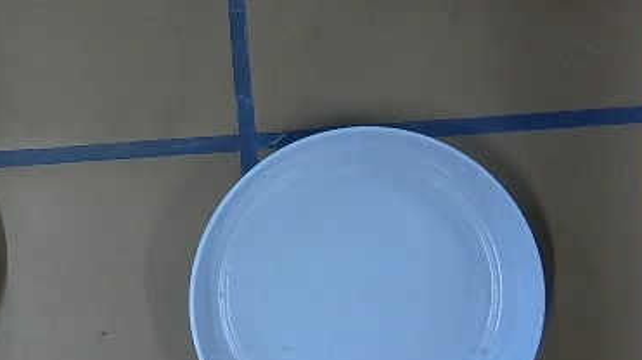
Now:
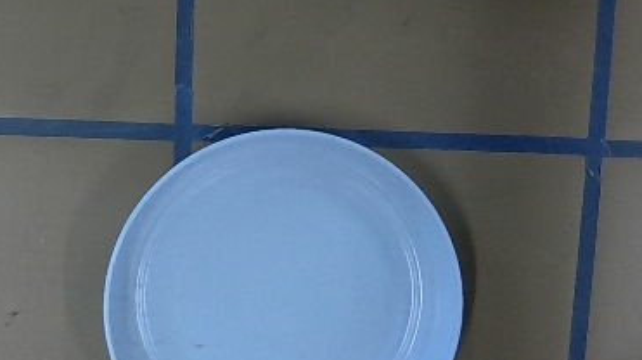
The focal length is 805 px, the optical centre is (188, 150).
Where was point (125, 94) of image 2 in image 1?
[188, 110]
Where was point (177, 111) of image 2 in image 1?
[240, 122]
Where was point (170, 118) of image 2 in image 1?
[234, 129]
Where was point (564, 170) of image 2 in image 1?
[631, 140]
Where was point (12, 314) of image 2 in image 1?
[101, 334]
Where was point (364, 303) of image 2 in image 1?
[444, 291]
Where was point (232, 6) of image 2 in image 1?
[283, 14]
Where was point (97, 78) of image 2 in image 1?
[160, 98]
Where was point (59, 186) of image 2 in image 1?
[134, 205]
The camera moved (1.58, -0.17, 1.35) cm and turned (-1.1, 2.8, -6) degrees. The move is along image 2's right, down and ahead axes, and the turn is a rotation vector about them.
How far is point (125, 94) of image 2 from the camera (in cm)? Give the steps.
In image 1: (188, 110)
Lens distortion: small
Without the rotation = (188, 110) rotated by (1.1, -2.8, 6) degrees = (154, 93)
Shift in x = 154 − 125 = 29 px
Pixels from centre = 154 − 188 = -34 px
Depth = (focal length × move right − pixels from centre × move ahead) ÷ shift = (805 × 1.58 − (-34) × 1.35) ÷ 29 = (1271.9 − (-45.9)) ÷ 29 = 1317.8 ÷ 29 = 45.4 cm
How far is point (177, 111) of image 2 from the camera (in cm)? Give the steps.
In image 1: (240, 122)
Lens distortion: small
Without the rotation = (240, 122) rotated by (1.1, -2.8, 6) degrees = (204, 110)
Shift in x = 204 − 177 = 27 px
Pixels from centre = 204 − 188 = 16 px
Depth = (focal length × move right − pixels from centre × move ahead) ÷ shift = (805 × 1.58 − 16 × 1.35) ÷ 27 = (1271.9 − 21.6) ÷ 27 = 1250.3 ÷ 27 = 46.3 cm
